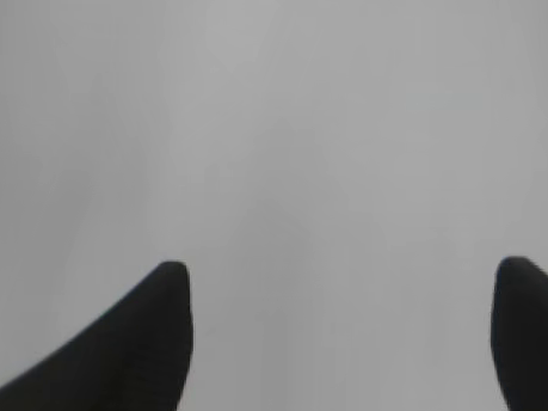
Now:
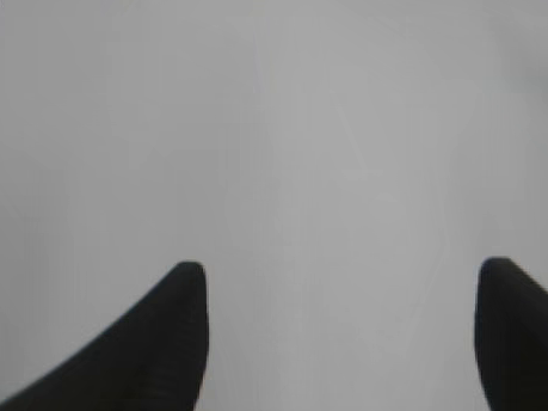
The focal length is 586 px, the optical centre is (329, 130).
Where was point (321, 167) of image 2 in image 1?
[349, 378]
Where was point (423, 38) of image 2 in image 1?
[543, 134]
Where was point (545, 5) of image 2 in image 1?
out of view
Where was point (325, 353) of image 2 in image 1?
out of view
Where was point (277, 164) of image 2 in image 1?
[289, 359]
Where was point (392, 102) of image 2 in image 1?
[472, 263]
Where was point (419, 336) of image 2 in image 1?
out of view
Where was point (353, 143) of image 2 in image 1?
[402, 339]
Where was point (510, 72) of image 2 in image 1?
out of view
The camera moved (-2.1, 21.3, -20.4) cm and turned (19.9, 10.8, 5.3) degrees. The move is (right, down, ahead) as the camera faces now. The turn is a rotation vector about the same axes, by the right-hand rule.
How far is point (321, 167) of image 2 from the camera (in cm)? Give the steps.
In image 1: (349, 378)
Lens distortion: small
Without the rotation = (349, 378) rotated by (-19.9, -10.8, -5.3) degrees = (268, 679)
Disparity in y = 679 − 167 = 512 px
Pixels from centre = 679 − 130 = 549 px
Depth = (focal length × move down − pixels from centre × move ahead) ÷ disparity = (586 × 21.3 − 549 × (-20.4)) ÷ 512 = (12481.8 − (-11199.6)) ÷ 512 = 23681.4 ÷ 512 = 46.3 cm
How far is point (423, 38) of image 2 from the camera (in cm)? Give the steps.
In image 1: (543, 134)
Lens distortion: small
Without the rotation = (543, 134) rotated by (-19.9, -10.8, -5.3) degrees = (441, 326)
Disparity in y = 326 − 38 = 288 px
Pixels from centre = 326 − 130 = 196 px
Depth = (focal length × move down − pixels from centre × move ahead) ÷ disparity = (586 × 21.3 − 196 × (-20.4)) ÷ 288 = (12481.8 − (-3998.4)) ÷ 288 = 16480.2 ÷ 288 = 57.2 cm
